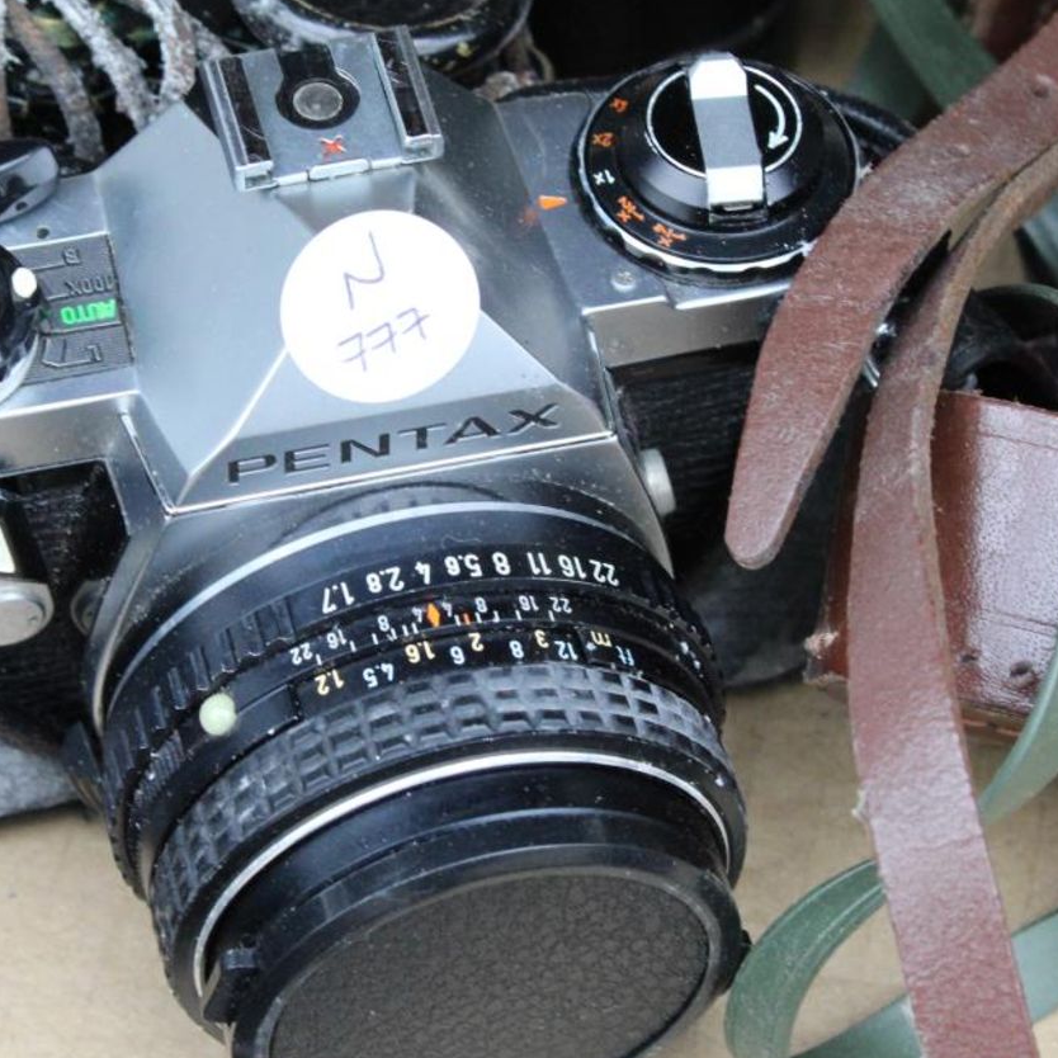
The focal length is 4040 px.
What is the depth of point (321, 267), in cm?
39.7
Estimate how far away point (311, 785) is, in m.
0.39
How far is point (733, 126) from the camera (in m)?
0.41
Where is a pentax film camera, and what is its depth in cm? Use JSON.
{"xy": [301, 518], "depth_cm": 40.5}
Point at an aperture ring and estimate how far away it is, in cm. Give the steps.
Location: (349, 676)
Edge pixels: (111, 779), (676, 608)
Apparent size = sqrt((676 - 111)**2 + (779 - 608)**2) = 590 px
Physical size ~ 5.8 cm
Depth = focal length * physical size / apparent size = 4040 * 5.8 / 590 = 39.7 cm
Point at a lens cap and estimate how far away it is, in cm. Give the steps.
Location: (476, 946)
Edge pixels: (232, 1024), (714, 873)
Apparent size = sqrt((714 - 232)**2 + (1024 - 873)**2) = 505 px
Physical size ~ 5.1 cm
Depth = focal length * physical size / apparent size = 4040 * 5.1 / 505 = 40.8 cm
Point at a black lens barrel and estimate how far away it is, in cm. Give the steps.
Location: (430, 809)
Edge pixels: (132, 629), (722, 981)
Apparent size = sqrt((722 - 132)**2 + (981 - 629)**2) = 687 px
Physical size ~ 6.8 cm
Depth = focal length * physical size / apparent size = 4040 * 6.8 / 687 = 40.0 cm
